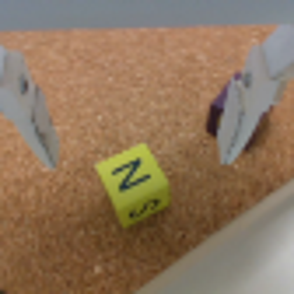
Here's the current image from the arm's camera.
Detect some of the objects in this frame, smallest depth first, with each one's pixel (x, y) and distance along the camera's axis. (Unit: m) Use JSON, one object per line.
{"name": "yellow letter cube", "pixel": [134, 183], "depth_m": 0.220}
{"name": "purple block", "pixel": [215, 113], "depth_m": 0.254}

